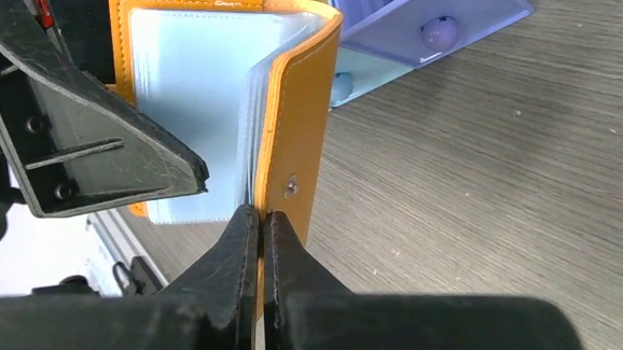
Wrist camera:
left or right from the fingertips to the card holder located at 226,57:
left
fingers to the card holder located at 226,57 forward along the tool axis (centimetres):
4.2
